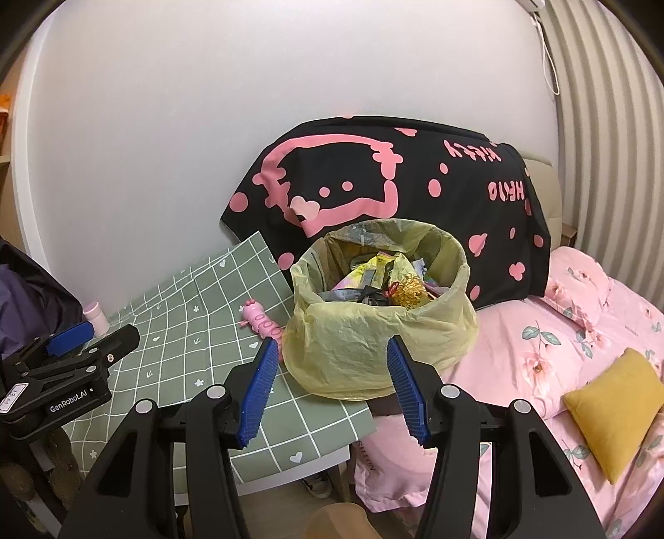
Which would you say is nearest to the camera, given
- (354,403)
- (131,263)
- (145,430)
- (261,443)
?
(145,430)

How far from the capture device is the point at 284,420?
255 mm

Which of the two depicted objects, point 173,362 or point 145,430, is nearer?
point 145,430

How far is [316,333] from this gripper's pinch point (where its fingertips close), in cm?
11.3

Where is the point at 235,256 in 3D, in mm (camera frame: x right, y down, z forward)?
(-186, -43, 462)

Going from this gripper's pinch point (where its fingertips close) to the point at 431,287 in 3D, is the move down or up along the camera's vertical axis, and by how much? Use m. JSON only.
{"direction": "up", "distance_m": 0.026}

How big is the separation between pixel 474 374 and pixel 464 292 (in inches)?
11.22

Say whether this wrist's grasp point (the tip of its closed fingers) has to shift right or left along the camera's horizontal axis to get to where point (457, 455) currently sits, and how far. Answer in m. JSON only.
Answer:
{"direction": "right", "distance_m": 0.032}

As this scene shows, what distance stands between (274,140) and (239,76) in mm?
177

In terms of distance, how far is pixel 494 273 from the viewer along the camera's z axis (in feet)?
2.257

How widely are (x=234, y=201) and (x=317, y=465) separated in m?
0.493

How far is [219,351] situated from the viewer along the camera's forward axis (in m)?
0.361

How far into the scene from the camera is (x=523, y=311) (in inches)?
22.39

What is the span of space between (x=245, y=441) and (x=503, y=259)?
2.853 ft

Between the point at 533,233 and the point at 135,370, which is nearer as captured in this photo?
the point at 135,370

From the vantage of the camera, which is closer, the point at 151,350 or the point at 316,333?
the point at 316,333

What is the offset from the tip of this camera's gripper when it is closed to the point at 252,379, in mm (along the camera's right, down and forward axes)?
(-31, 1, -42)

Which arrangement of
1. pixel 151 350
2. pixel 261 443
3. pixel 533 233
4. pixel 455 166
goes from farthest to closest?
pixel 533 233 > pixel 455 166 > pixel 151 350 > pixel 261 443

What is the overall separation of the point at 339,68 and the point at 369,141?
219 mm

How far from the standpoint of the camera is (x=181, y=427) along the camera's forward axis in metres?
0.061

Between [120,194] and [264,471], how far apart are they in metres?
0.560

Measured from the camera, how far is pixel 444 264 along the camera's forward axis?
32.7 cm

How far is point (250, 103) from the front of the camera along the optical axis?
423 mm

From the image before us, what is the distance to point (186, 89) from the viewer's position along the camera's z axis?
1.146 feet

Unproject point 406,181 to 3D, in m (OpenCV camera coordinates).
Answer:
(0.153, -0.201, 0.485)

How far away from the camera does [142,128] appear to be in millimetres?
344

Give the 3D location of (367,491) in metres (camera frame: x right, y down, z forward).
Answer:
(0.064, 0.389, 0.346)
